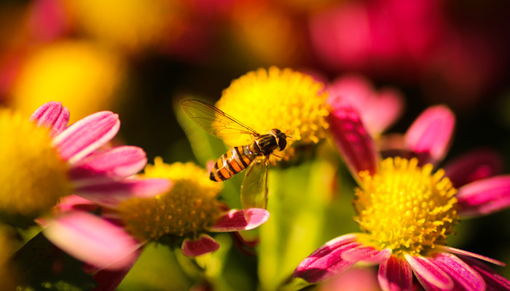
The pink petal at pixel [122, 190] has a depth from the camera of nine centimetres.
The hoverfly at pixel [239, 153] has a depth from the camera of ten centimetres.
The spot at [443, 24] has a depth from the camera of fifteen centimetres.
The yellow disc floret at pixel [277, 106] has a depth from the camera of ten centimetres.
